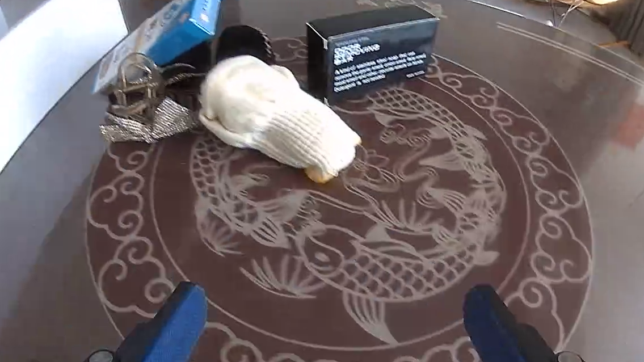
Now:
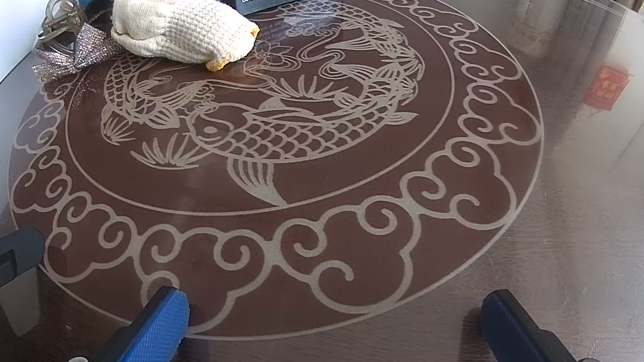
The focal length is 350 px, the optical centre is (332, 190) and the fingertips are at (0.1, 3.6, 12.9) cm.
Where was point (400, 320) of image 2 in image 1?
out of view
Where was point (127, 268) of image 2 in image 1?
out of view
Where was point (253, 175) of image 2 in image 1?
[368, 312]
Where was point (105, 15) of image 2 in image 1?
[184, 81]
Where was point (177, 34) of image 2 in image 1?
[277, 136]
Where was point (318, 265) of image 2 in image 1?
out of view
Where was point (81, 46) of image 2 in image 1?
[160, 119]
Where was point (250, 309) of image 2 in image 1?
out of view
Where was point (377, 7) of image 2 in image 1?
[460, 107]
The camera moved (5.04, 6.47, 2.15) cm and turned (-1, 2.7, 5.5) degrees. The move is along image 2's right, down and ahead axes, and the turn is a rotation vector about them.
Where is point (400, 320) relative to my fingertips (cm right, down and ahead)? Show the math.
Match in image 1: out of view, so can't triangulate
Estimated depth ~ 11.5 cm
Right of the camera ~ 2.4 cm
Down from the camera ~ 4.5 cm
From the fingertips = (right, down, depth) - fingertips = (2.4, 4.5, 11.5) - (0.1, 3.6, 12.9) = (2.3, 0.9, -1.4) cm
Between the fingers? maybe
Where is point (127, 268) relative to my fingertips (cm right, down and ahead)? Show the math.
Match in image 1: out of view, so can't triangulate
Estimated depth ~ 12.4 cm
Right of the camera ~ -8.4 cm
Down from the camera ~ 3.2 cm
From the fingertips = (right, down, depth) - fingertips = (-8.4, 3.2, 12.4) - (0.1, 3.6, 12.9) = (-8.5, -0.4, -0.5) cm
Between the fingers? no
